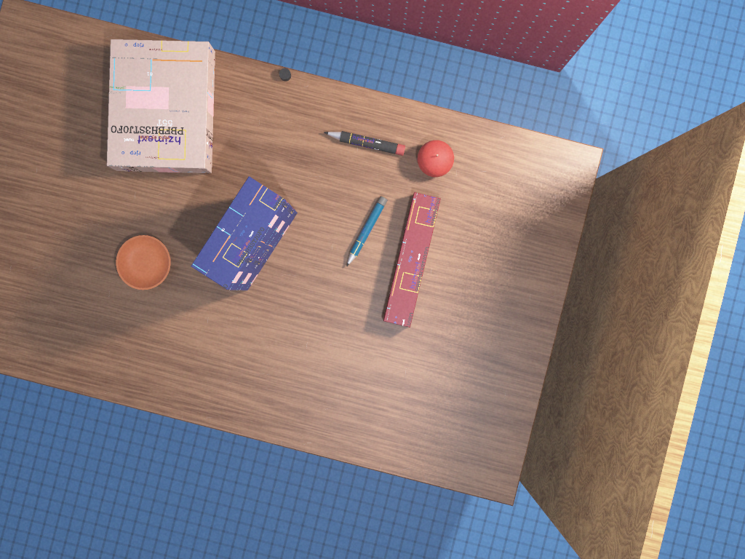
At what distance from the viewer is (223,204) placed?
1.44m

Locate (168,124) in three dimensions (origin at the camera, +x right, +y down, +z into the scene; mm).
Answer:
(-325, -247, 1384)

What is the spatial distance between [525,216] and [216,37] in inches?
44.93

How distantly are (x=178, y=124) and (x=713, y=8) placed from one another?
1.51 m

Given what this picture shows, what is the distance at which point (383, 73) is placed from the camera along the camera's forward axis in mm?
2221

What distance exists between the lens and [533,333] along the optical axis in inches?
56.57

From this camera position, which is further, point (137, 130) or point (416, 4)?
point (416, 4)

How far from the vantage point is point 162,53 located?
1.39 metres

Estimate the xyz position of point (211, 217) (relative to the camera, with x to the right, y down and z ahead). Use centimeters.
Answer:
(-26.7, -10.2, 144.0)

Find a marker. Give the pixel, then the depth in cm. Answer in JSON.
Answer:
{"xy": [368, 142], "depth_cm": 142.5}

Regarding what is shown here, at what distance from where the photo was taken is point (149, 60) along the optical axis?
1.39 meters

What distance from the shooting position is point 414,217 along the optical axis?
1403 mm

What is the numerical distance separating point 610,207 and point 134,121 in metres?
0.84

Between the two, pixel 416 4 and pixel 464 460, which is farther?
pixel 416 4

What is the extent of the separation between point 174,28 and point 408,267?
1176 mm

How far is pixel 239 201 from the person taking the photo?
48.64 inches

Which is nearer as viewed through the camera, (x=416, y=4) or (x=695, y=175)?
(x=695, y=175)

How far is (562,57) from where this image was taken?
2.10 m
